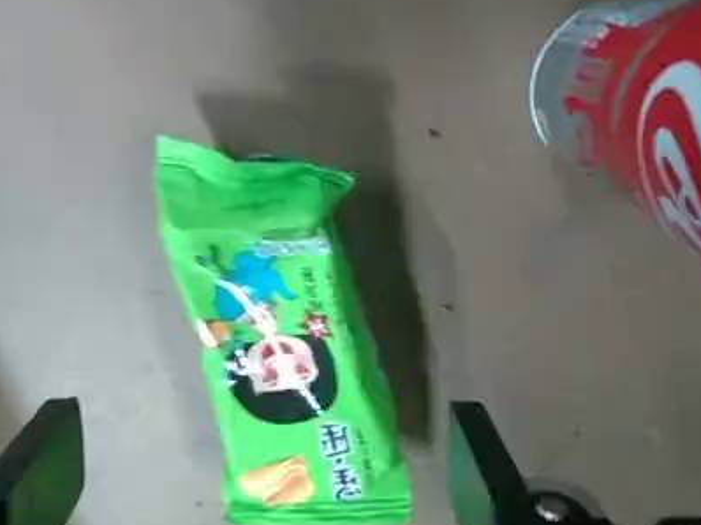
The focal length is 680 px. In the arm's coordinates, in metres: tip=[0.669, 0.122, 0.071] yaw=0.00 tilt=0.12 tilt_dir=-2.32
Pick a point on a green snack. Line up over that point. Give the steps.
Green snack: at (302, 400)
Where the gripper would land: (286, 347)
Error right in the image ≈ 0.004 m
Error up in the image ≈ -0.018 m
Image right, in the arm's axes = (cos(yaw), sin(yaw)) = (cos(0.00), sin(0.00)) = (1.000, 0.000)
Image up, in the arm's axes = (-sin(yaw), cos(yaw)) = (0.000, 1.000)
Move = error right × image right + error up × image up = 0.004 × (1.000, 0.000) + (-0.018) × (0.000, 1.000) = (0.004, -0.018) m
New position = tip + move = (0.669, 0.122) + (0.004, -0.018) = (0.673, 0.104) m
Length of the move = √(0.004² + (-0.018)²) = 0.018 m
Lined up before the move (within 0.02 m)? 0.018 < 0.02, so yes
